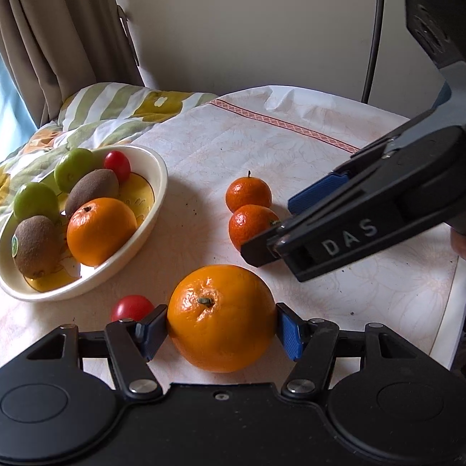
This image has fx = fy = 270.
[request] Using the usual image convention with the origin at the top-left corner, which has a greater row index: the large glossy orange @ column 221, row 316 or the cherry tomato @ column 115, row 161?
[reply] the large glossy orange
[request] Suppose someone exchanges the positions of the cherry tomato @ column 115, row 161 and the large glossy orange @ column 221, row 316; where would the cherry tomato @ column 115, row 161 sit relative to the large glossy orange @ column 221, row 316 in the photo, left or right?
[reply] right
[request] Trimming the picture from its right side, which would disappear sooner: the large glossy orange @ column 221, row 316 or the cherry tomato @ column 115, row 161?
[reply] the large glossy orange
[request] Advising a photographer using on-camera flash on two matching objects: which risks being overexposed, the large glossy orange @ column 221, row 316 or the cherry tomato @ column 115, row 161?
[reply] the large glossy orange
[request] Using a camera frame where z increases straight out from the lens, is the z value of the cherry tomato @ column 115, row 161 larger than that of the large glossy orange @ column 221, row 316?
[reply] yes
